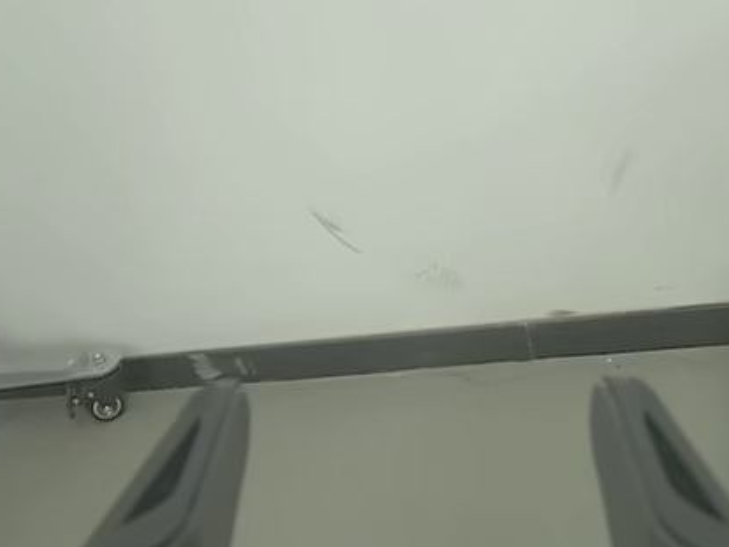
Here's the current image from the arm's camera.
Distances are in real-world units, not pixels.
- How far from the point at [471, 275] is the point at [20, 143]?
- 46 centimetres
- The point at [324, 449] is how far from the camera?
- 87 centimetres
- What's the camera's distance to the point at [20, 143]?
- 89 centimetres
